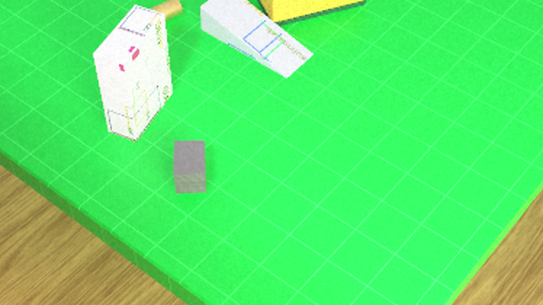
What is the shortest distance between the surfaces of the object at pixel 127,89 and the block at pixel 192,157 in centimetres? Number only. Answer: 4.4
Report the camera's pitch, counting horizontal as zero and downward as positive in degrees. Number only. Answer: 49
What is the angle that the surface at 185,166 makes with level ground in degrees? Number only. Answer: 1
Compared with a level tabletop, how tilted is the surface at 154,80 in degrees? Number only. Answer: 90
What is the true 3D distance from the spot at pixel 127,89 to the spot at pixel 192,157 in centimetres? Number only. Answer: 8.2
